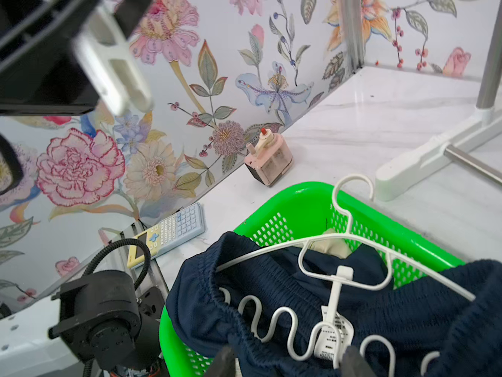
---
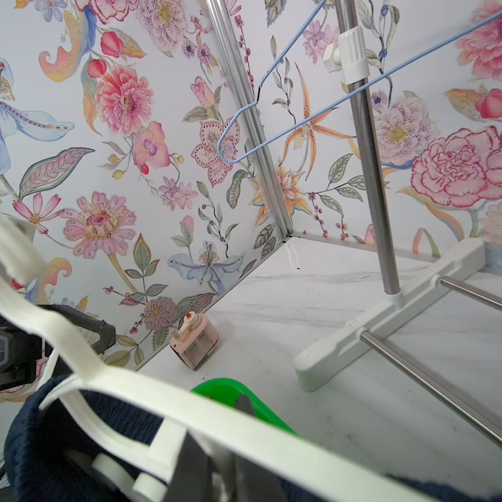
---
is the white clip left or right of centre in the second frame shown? Right
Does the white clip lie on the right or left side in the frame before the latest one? Left
